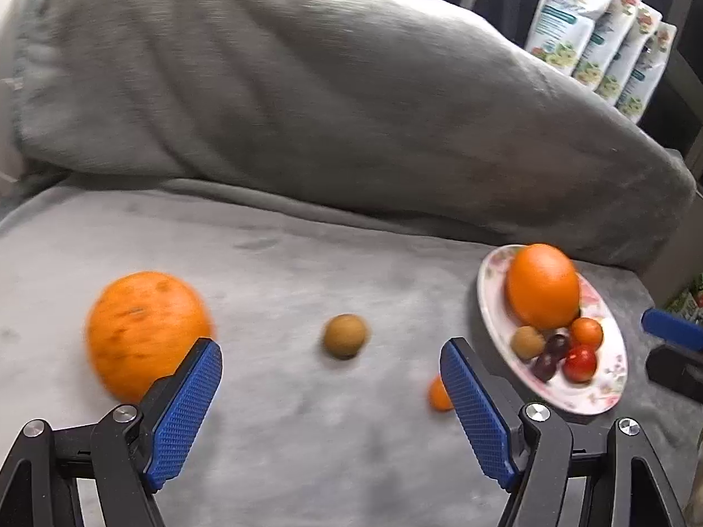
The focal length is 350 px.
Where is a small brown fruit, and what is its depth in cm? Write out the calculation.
Pixel: (345, 336)
Endpoints: (329, 355), (359, 316)
Apparent size = √((359 − 329)² + (355 − 316)²) = 49 px
True size ≈ 3.0 cm
Depth = focal length × true size / apparent size = 350 × 3.0 / 49 = 21.4 cm
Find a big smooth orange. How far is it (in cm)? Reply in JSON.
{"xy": [543, 286], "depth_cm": 24.0}
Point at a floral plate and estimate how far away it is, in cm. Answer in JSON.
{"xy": [587, 397], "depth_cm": 20.3}
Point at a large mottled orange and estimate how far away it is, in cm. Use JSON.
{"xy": [143, 332], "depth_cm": 14.3}
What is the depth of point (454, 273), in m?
0.300
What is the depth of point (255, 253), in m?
0.261
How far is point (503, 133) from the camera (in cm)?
25.1
